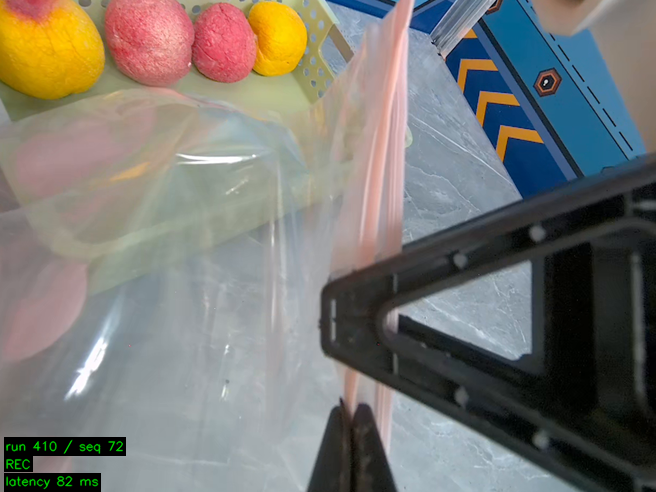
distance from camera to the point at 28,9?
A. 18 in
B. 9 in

B

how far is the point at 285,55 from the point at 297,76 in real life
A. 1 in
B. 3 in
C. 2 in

C

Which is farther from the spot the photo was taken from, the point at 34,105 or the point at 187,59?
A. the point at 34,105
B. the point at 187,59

B

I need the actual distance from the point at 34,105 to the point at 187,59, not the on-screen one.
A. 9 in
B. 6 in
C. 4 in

C

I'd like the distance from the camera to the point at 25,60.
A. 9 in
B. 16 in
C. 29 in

A

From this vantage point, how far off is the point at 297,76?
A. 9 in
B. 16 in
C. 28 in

B

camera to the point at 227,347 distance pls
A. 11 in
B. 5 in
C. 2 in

A

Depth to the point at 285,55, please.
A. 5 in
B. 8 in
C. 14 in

C

